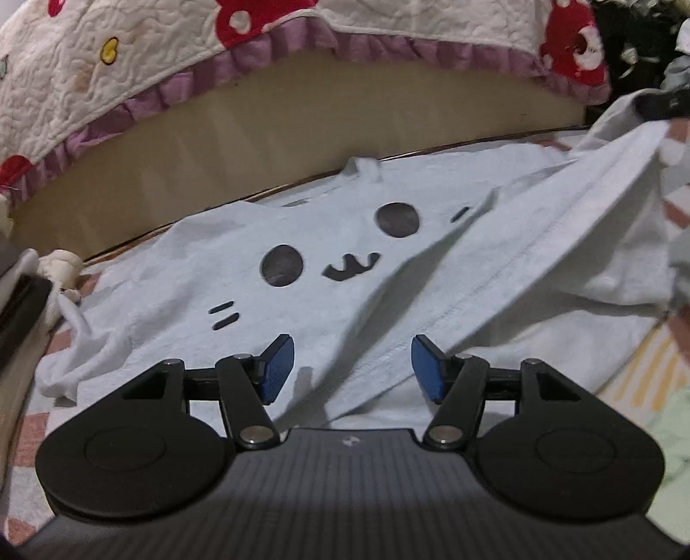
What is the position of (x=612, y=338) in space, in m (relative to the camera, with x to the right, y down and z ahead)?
(0.188, 0.051, 0.169)

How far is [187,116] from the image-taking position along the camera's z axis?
389 millimetres

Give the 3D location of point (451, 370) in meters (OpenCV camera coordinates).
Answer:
(0.033, 0.034, 0.097)

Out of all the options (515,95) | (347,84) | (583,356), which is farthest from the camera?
(515,95)

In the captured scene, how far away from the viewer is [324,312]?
247 mm

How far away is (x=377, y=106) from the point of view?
0.453 metres

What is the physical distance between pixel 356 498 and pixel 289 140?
1.561 feet

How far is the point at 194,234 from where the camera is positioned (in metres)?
0.352

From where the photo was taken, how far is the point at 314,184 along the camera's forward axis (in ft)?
1.528

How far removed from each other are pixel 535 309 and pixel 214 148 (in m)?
0.450

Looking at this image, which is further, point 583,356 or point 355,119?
point 355,119

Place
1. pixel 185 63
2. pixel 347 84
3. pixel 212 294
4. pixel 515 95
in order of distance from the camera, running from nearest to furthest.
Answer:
pixel 212 294 → pixel 185 63 → pixel 347 84 → pixel 515 95

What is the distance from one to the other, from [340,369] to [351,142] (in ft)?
1.236

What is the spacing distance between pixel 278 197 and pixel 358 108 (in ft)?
0.594

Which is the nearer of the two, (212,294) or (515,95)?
(212,294)

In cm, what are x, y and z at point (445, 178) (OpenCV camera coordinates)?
(12.4, -11.3, 39.0)

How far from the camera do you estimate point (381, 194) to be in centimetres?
37.3

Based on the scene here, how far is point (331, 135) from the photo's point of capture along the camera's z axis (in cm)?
46.4

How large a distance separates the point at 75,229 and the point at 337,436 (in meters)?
0.606

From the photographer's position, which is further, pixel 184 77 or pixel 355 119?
pixel 355 119

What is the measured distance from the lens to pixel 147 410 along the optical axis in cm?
6.1

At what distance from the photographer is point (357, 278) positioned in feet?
0.882

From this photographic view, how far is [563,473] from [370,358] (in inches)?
6.58
